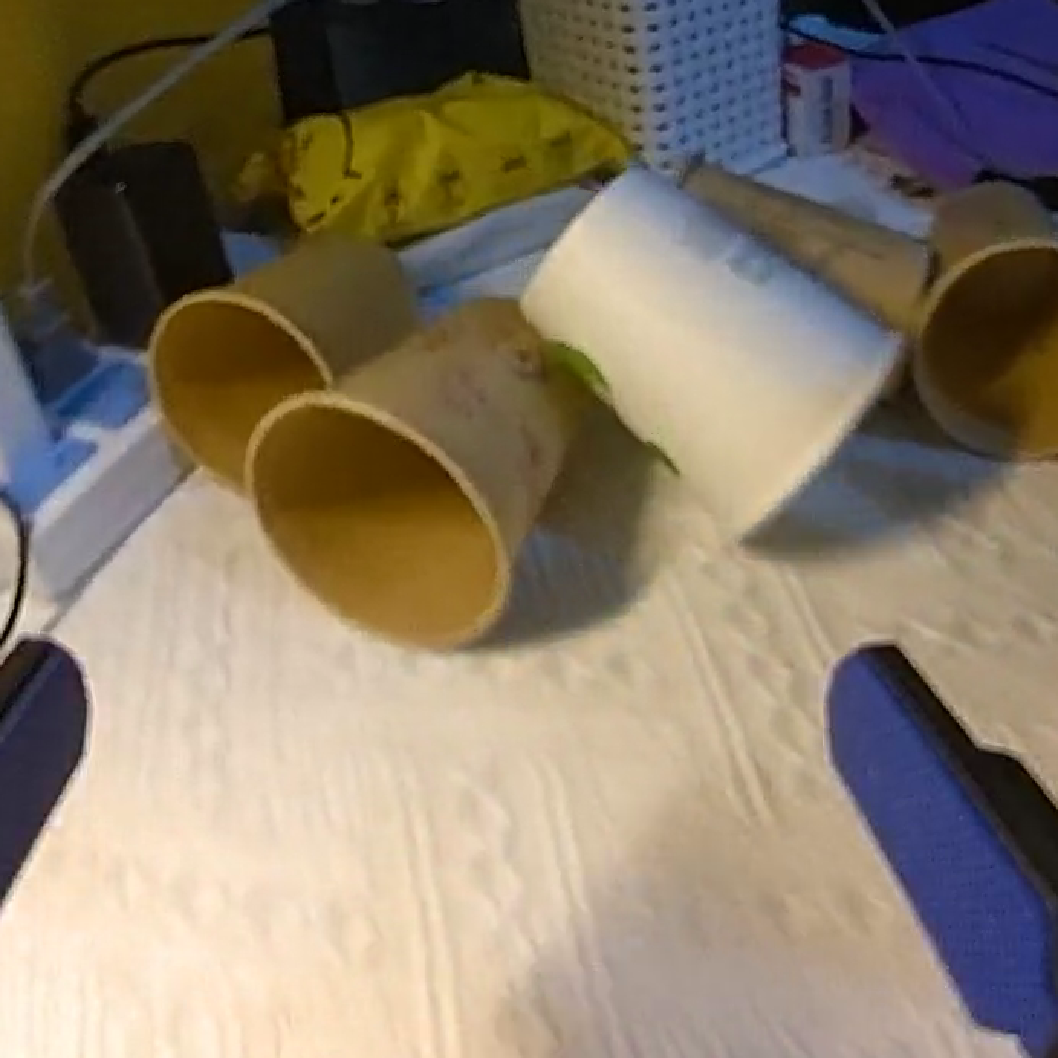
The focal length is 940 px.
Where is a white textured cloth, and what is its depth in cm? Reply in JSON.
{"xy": [399, 1011], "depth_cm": 15.8}
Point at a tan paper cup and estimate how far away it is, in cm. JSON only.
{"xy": [399, 486], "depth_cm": 26.1}
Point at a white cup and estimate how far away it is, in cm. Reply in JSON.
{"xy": [714, 349], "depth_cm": 21.3}
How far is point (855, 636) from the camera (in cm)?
21.6
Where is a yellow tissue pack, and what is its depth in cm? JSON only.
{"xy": [399, 168], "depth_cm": 34.6}
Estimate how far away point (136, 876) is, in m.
0.188
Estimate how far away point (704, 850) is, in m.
0.179
